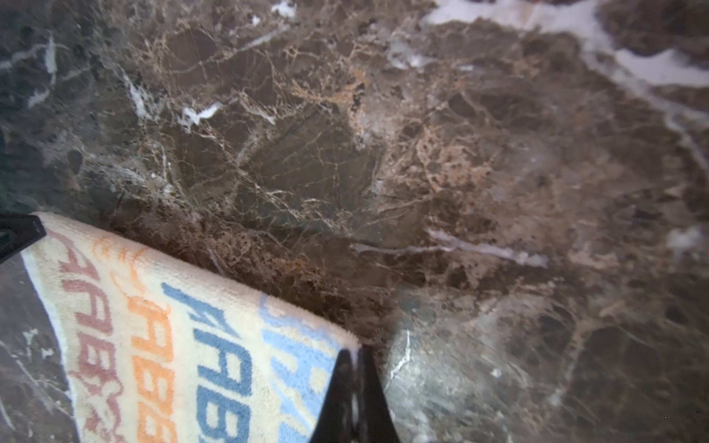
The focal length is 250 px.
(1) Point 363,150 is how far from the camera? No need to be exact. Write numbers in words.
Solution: eleven centimetres
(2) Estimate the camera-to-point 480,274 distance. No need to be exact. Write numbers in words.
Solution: eleven centimetres
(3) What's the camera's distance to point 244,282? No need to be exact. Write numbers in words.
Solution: fifteen centimetres
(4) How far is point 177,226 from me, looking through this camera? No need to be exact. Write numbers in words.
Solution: sixteen centimetres
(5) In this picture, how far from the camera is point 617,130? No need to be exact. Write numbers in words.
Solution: nine centimetres
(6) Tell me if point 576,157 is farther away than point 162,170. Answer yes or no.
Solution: no
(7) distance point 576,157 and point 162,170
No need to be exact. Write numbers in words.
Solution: twenty-one centimetres
